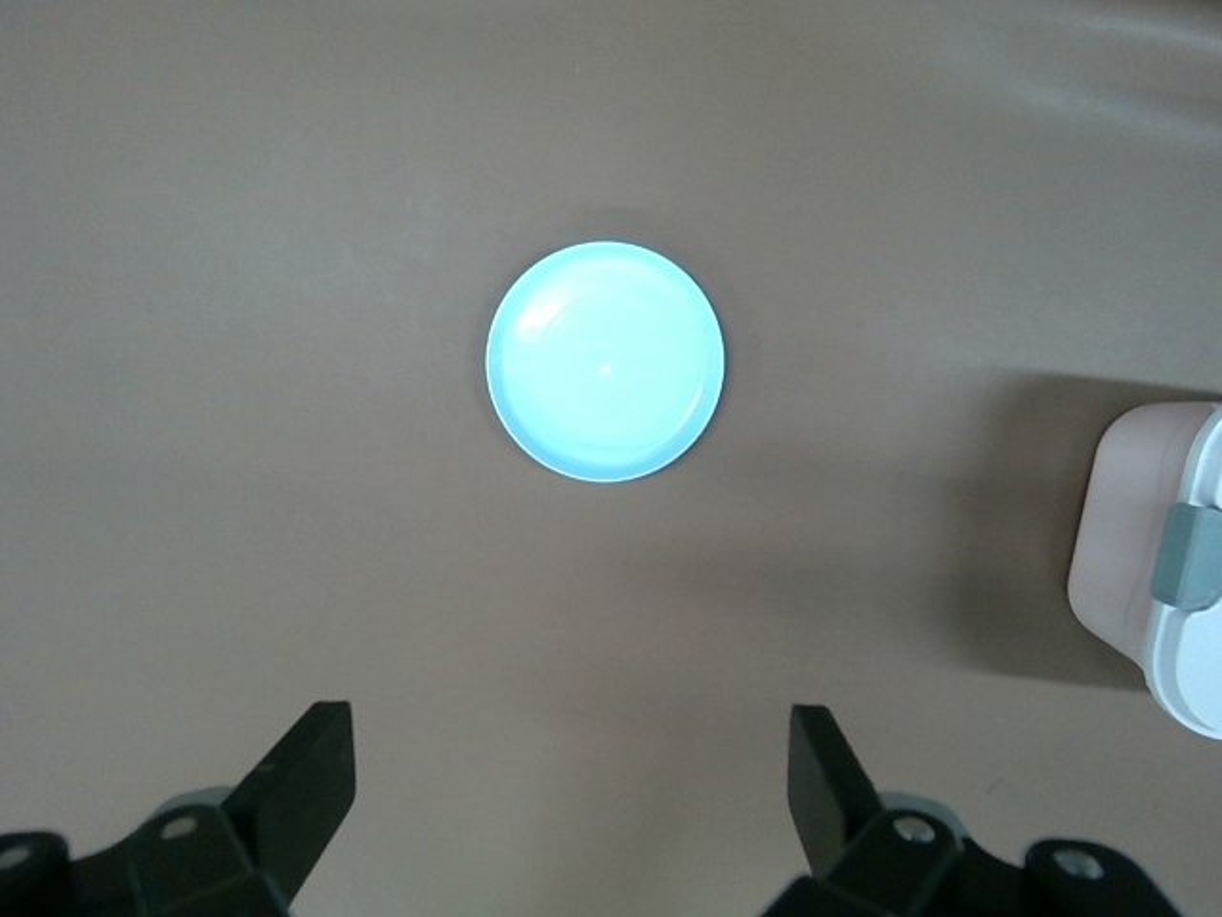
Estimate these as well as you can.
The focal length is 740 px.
The estimated width of the blue plate at (604, 360) is 187 mm.
The image puts the blue plate at (604, 360) at a depth of 590 mm.
The image puts the box at (1148, 554) at a depth of 506 mm.
